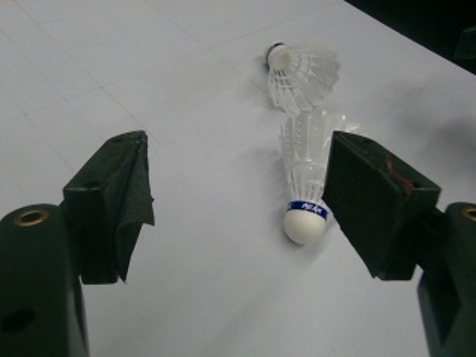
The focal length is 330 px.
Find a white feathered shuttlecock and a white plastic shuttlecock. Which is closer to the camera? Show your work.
White feathered shuttlecock: at (309, 127), depth ≈ 20.9 cm
White plastic shuttlecock: at (305, 65), depth ≈ 29.1 cm
Compare the depths: 20.9 < 29.1
Answer: white feathered shuttlecock
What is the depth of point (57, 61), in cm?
27.0
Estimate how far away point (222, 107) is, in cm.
27.8
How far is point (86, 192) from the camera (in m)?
0.07
